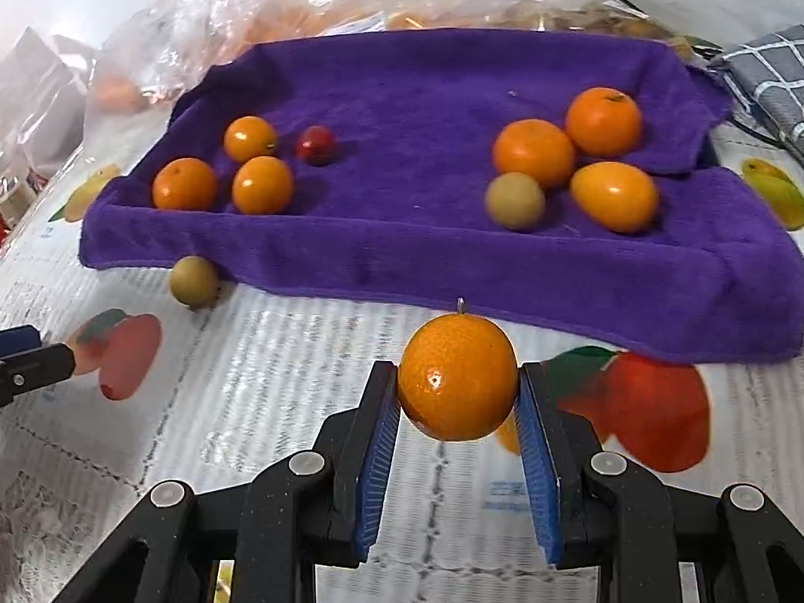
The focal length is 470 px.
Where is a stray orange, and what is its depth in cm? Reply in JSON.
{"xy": [533, 147], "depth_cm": 21.8}
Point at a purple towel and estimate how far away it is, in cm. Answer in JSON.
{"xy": [408, 123], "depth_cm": 28.6}
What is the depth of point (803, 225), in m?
0.21
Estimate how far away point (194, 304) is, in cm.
20.1
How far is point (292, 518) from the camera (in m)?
0.06
